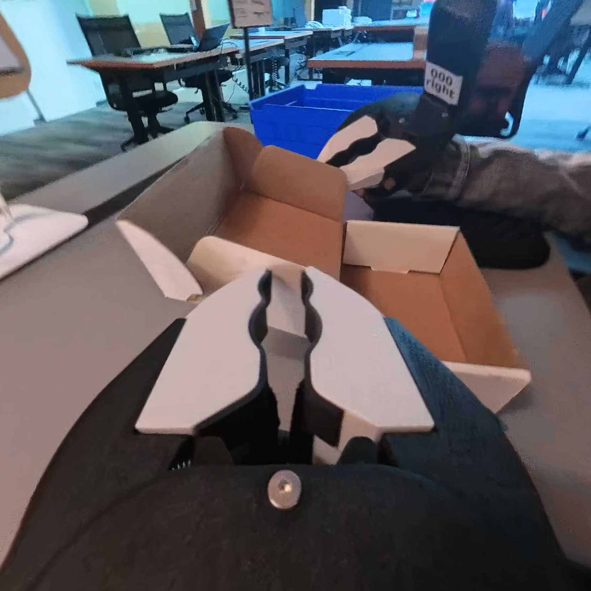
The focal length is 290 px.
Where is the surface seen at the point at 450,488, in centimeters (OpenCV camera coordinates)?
(2.8, 3.5, 5.4)

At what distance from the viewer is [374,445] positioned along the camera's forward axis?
6.2 centimetres

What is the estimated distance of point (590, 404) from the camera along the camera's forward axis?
0.668ft

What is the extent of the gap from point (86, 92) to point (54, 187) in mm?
5494

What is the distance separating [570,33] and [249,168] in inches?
255.61

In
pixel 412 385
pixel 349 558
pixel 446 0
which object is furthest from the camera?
pixel 446 0

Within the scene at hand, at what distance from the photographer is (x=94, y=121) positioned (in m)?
3.708

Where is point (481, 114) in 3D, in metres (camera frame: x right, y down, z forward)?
(1.075, -1.052, 1.684)

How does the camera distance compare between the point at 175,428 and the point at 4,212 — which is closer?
the point at 175,428

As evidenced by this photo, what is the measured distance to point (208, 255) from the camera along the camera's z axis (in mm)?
152

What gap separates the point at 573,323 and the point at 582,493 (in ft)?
0.482

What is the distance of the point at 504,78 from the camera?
156.0 centimetres

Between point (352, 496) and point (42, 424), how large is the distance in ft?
0.778

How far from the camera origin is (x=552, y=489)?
0.551 feet

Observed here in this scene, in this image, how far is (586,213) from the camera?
12.84 inches

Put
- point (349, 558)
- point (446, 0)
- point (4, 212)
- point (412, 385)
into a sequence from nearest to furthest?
point (349, 558), point (412, 385), point (446, 0), point (4, 212)

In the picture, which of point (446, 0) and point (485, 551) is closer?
point (485, 551)

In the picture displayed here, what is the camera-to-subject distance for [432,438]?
0.062 meters

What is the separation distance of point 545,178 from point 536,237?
66mm

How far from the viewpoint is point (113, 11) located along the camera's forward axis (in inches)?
154.95

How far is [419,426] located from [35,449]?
236 millimetres

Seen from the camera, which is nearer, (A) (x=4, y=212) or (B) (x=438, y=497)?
(B) (x=438, y=497)

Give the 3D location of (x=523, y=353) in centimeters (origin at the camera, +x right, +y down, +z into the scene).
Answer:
(18.0, 4.5, 23.4)
